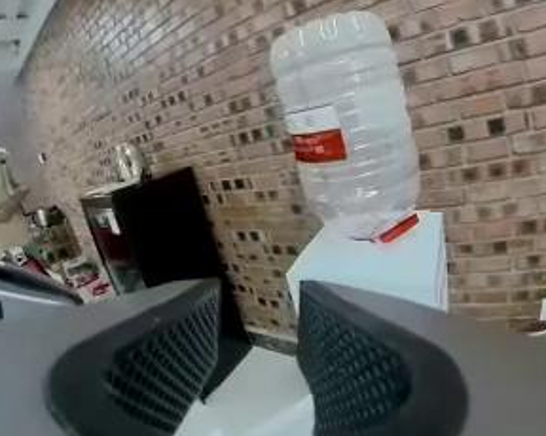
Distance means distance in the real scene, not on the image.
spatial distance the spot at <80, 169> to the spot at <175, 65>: 1.5 metres
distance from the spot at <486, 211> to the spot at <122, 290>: 1.4 metres
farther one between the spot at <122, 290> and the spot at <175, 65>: the spot at <122, 290>
